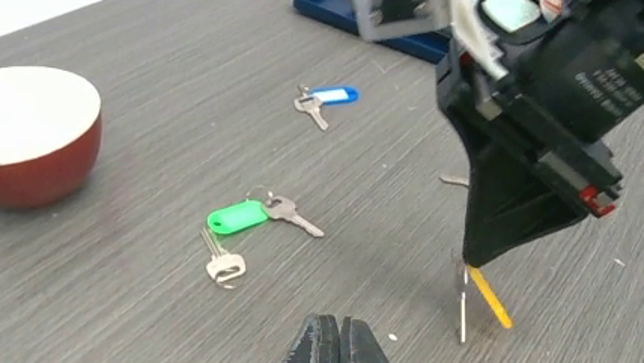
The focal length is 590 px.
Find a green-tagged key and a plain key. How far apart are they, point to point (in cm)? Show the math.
Green-tagged key: pixel (238, 217), depth ~ 42.1 cm
Plain key: pixel (282, 210), depth ~ 43.5 cm
Difference in the image plane ~ 3.0 cm
Depth difference = 43.5 - 42.1 = 1.4 cm
Straight-line distance = sqrt(difference in the image plane**2 + depth difference**2) = sqrt(3.0**2 + 1.4**2) = 3.3 cm
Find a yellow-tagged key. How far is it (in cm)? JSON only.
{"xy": [476, 274], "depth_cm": 36.8}
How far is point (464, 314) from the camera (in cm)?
38.1
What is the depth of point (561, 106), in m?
0.262
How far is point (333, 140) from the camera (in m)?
0.504
